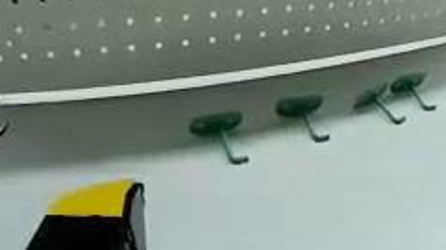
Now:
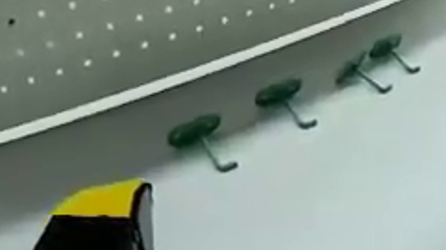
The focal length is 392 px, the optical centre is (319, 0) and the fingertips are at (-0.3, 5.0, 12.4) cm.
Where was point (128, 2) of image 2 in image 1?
[178, 1]
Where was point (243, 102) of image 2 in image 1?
[265, 108]
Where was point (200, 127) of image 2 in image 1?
[221, 121]
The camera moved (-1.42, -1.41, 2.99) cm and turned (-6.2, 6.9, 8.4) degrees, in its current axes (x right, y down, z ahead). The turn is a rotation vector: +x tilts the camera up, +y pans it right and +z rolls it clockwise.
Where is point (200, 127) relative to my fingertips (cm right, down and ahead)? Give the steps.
Match in image 1: (221, 121)
Lens distortion: large, but it mostly cancels out here
Corrected for the turn = (221, 121) rotated by (6.2, -6.9, -8.4) degrees = (189, 96)
Parallax in y = 96 - 127 = -31 px
Pixels from centre = 96 - 0 = 96 px
Depth = (focal length × move down - pixels from centre × move ahead) / parallax = (392 × (-1.41) - 96 × 2.99) / (-31) = (-552.72 - 287.04) / (-31) = -839.76 / (-31) = 27.1 cm
Right of the camera ≈ -8.8 cm
Down from the camera ≈ 9.4 cm
Offset = (right, down, depth) - fingertips = (-8.8, 9.4, 27.1) - (-0.3, 5.0, 12.4) = (-8.5, 4.4, 14.7) cm
Between the fingers? no
